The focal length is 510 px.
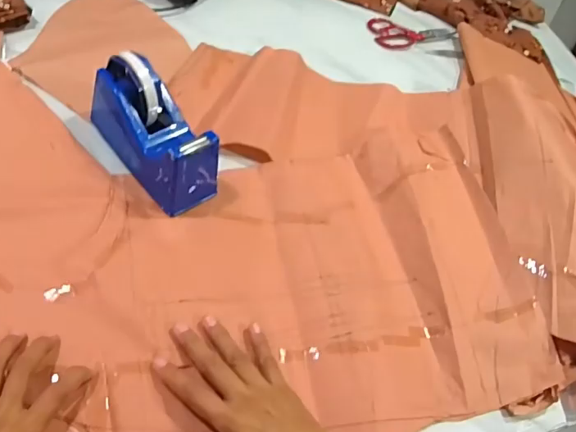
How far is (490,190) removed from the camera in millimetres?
562

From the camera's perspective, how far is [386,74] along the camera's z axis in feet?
2.370

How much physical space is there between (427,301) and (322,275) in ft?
0.381

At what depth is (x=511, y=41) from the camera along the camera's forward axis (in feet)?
2.926

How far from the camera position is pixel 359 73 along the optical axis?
27.68 inches

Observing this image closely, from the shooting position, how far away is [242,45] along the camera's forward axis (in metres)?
0.666

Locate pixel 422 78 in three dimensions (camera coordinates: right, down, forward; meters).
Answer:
(0.214, -0.207, 0.737)

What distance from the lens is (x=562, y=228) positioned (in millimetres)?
512

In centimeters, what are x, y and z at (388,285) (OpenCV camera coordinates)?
(10.1, 6.6, 49.0)

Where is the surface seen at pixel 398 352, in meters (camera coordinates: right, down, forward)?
(0.107, 0.121, 0.450)

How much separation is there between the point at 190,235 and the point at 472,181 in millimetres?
338

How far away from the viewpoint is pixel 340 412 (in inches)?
15.74

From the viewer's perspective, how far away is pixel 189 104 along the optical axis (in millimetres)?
571

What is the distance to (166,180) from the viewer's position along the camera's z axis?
0.462 metres
